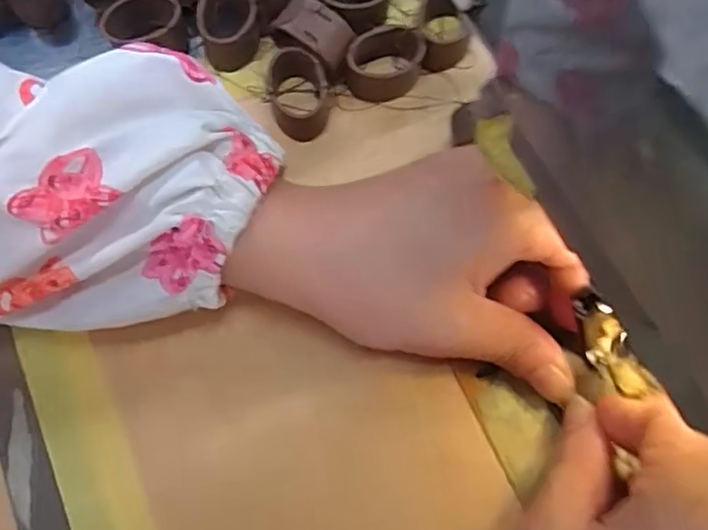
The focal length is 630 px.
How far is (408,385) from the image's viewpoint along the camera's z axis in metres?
0.22

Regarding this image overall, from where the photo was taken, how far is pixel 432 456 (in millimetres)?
214

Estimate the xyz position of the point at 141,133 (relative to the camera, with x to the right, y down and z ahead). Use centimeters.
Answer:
(-6.1, -3.7, 18.0)

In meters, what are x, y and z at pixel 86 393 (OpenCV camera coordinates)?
(-0.092, 0.044, 0.217)

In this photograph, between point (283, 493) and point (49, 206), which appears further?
point (283, 493)

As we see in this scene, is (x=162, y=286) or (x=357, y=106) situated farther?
(x=357, y=106)

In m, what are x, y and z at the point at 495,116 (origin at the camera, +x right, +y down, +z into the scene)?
(0.037, -0.039, 0.167)

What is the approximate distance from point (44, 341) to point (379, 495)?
0.13m

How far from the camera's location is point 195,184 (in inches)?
7.17

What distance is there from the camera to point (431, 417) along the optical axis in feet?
0.72

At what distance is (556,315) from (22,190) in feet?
0.57

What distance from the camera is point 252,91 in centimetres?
26.2

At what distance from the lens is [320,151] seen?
10.12 inches

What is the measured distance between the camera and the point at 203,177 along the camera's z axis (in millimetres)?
182

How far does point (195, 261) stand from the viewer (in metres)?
0.19

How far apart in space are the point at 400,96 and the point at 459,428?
0.14 meters

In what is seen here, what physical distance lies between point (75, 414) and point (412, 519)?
11.9cm

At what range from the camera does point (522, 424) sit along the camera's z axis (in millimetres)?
220

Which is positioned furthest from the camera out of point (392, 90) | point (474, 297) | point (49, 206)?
point (392, 90)

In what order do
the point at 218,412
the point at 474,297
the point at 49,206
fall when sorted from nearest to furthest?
the point at 49,206 → the point at 474,297 → the point at 218,412

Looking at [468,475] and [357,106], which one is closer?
[468,475]

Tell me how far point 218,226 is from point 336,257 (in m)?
0.04

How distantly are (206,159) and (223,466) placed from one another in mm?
102
